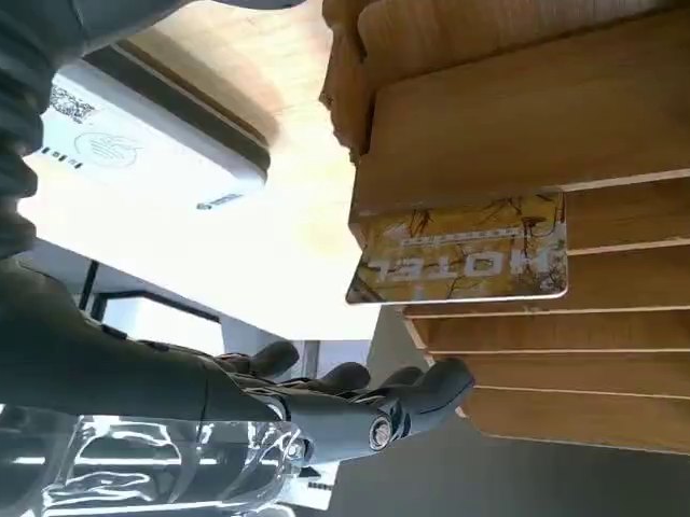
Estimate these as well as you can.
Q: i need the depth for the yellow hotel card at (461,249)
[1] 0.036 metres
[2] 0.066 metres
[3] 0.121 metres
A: 3
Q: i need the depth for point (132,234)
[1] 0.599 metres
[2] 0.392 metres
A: 2
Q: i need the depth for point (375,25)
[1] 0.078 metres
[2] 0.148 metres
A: 2
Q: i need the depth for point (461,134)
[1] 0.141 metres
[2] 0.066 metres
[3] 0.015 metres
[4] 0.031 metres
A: 1
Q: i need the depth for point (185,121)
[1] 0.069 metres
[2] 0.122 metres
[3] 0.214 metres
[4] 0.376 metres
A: 3
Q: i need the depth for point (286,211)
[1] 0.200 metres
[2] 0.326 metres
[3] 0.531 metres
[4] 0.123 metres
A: 2
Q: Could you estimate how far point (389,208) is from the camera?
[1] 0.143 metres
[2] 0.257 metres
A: 1
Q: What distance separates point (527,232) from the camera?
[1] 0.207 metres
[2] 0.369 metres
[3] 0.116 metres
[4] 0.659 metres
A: 3
